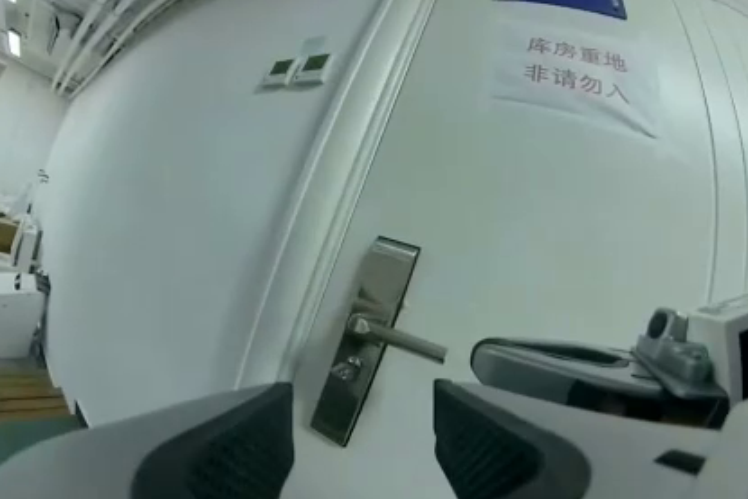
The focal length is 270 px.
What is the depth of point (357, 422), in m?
0.373
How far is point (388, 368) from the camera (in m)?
0.375
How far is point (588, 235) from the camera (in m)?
0.303
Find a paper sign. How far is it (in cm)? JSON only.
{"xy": [572, 54], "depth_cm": 34.1}
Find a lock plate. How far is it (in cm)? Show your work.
Location: (386, 267)
Opposite edges: (343, 333), (384, 348)
Apparent span = √((384 - 343)² + (348 - 333)²) = 44 px
Real span ≈ 6.4 cm
Distance = focal length × real span / apparent span = 270 × 6.4 / 44 = 39.3 cm
